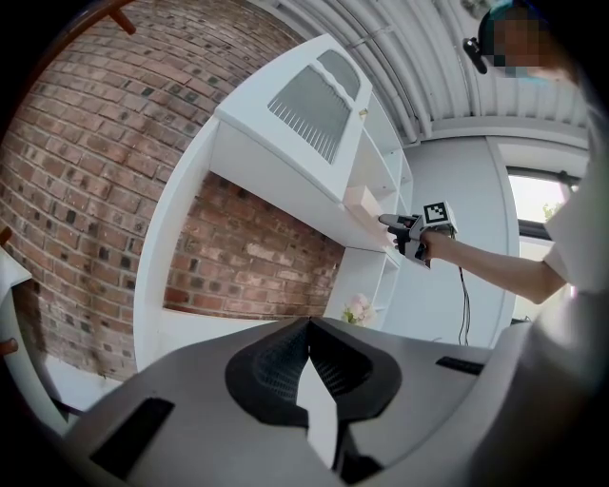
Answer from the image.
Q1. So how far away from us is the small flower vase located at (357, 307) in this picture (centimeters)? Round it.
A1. ~48 centimeters

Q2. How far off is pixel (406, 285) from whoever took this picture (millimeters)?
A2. ~894 millimeters

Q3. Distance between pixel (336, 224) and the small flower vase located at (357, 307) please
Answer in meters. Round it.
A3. ~0.31 meters

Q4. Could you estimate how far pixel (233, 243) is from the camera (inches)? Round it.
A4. ~19 inches

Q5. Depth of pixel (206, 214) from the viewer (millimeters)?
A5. ~411 millimeters

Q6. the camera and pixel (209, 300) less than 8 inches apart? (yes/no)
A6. no

